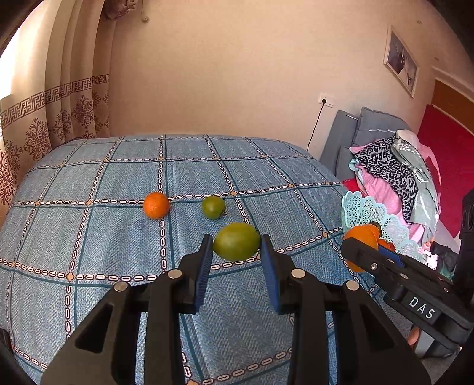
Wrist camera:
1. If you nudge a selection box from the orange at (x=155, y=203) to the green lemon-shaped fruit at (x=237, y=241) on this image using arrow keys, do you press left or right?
right
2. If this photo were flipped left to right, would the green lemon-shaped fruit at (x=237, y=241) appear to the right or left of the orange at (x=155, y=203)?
left
